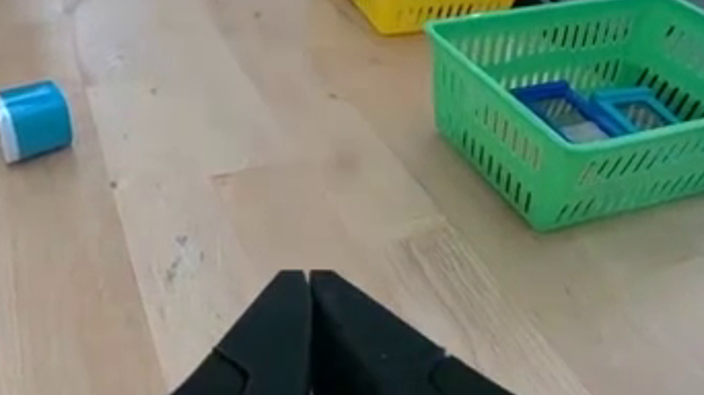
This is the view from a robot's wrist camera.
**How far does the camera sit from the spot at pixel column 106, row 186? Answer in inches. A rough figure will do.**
That's 12 inches.

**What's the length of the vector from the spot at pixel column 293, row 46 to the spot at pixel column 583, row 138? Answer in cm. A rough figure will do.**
It comes to 18 centimeters.

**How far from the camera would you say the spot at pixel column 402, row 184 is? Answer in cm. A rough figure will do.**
About 33 centimeters from the camera.

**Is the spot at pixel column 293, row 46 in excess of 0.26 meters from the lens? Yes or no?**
yes

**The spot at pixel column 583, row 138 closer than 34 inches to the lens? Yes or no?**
yes

